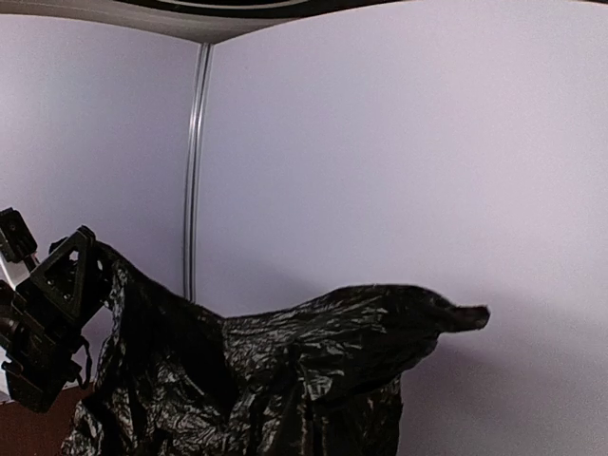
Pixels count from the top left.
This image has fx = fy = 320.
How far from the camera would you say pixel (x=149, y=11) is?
237.7 centimeters from the camera.
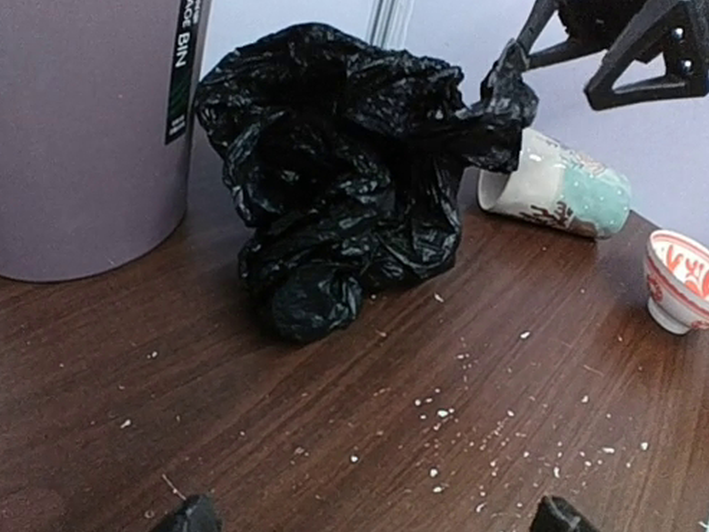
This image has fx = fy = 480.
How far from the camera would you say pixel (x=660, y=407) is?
29.4 centimeters from the camera.
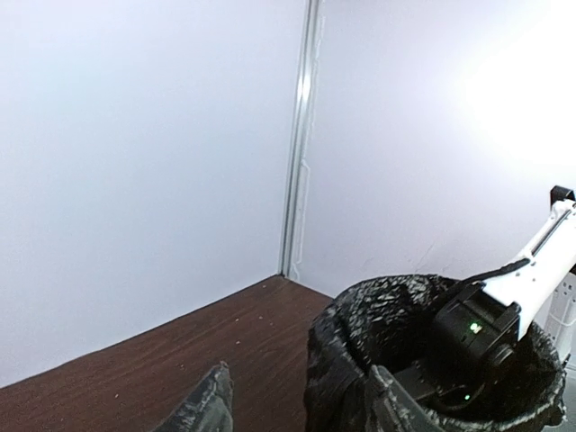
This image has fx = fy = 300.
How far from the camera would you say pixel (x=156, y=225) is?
58.0 centimeters from the camera.
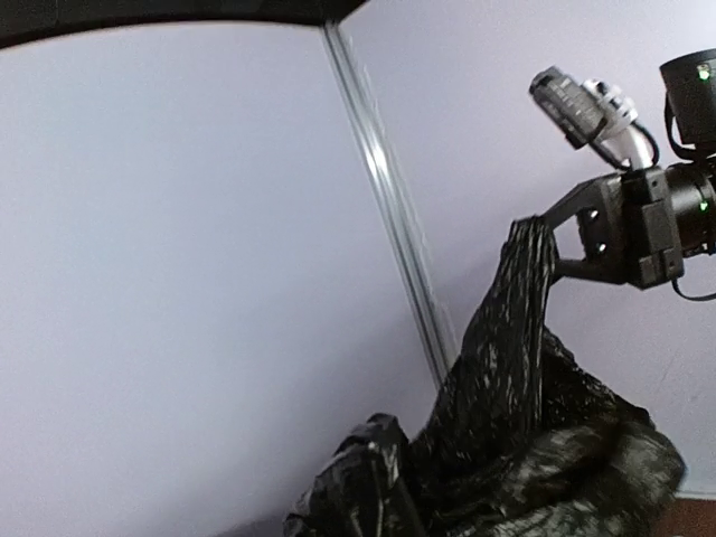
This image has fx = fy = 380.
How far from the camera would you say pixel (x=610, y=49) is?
34.2 centimeters from the camera.
